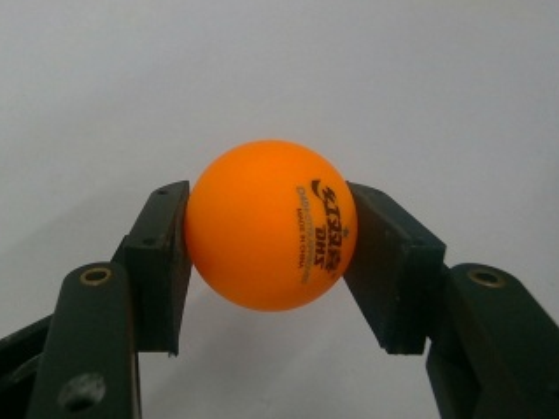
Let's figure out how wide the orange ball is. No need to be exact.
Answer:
Side to side, the width of the orange ball is about 4 centimeters.
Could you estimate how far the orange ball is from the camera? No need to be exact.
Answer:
The distance between the lens and the orange ball is 8 centimeters.
